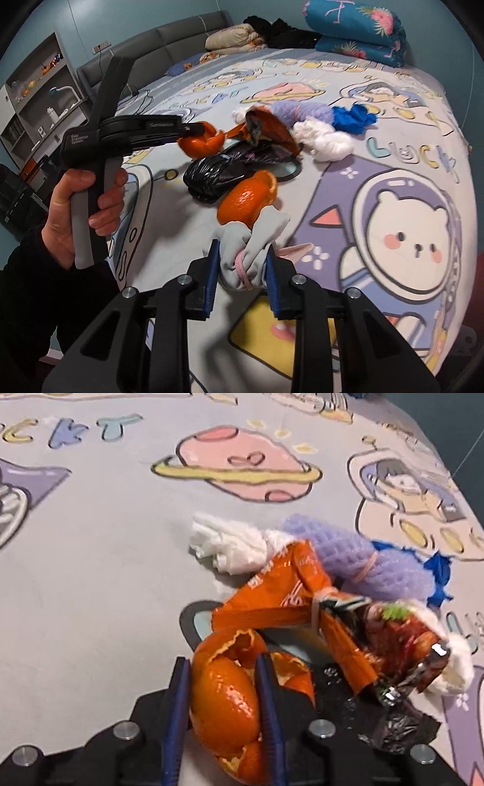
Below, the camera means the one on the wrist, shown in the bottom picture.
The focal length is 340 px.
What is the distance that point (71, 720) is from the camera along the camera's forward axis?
0.421 feet

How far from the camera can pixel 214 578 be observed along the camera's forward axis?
0.724 ft

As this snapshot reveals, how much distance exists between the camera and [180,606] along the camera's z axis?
0.197 m

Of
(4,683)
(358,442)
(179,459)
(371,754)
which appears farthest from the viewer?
(358,442)

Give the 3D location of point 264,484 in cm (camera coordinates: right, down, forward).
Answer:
(2.3, -10.4, 32.3)

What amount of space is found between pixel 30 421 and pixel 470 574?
557 millimetres

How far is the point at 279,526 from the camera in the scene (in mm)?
286

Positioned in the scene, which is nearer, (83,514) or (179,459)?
(83,514)

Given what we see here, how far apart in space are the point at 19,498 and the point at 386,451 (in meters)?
0.537

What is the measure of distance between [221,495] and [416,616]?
198 millimetres

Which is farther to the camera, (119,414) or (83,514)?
(119,414)

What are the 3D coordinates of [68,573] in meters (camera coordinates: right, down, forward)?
(-0.103, -0.010, 0.181)

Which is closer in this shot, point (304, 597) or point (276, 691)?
point (276, 691)

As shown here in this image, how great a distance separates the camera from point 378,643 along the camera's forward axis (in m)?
0.155

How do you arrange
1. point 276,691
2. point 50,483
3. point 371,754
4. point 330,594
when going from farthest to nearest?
1. point 50,483
2. point 330,594
3. point 276,691
4. point 371,754

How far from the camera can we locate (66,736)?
12.2 cm

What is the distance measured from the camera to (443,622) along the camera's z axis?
275 millimetres

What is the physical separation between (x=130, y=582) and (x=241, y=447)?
0.239 m

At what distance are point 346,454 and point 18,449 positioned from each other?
428 millimetres

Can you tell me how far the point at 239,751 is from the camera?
0.328ft

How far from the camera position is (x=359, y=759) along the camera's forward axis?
0.067 metres

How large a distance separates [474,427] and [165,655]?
183.0 centimetres

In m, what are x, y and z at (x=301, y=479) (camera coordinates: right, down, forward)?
(0.068, -0.123, 0.359)
